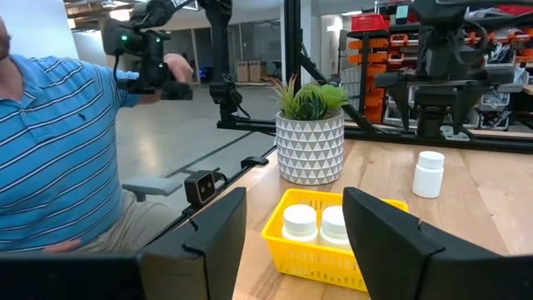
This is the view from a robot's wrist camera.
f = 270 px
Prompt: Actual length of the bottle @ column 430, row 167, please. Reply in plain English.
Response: The longest measurement of the bottle @ column 430, row 167 is around 7.5 cm.

